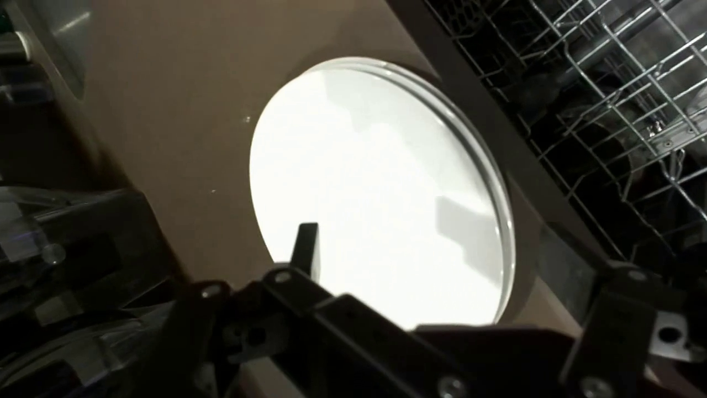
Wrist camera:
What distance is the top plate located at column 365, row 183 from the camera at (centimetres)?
25.9 cm
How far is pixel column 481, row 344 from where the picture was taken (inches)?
3.6 in
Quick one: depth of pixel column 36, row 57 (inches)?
25.9 in
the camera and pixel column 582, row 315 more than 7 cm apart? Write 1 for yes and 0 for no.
1
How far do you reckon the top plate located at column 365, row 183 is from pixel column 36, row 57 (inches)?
27.4 in
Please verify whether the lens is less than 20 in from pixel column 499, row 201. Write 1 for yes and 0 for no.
1
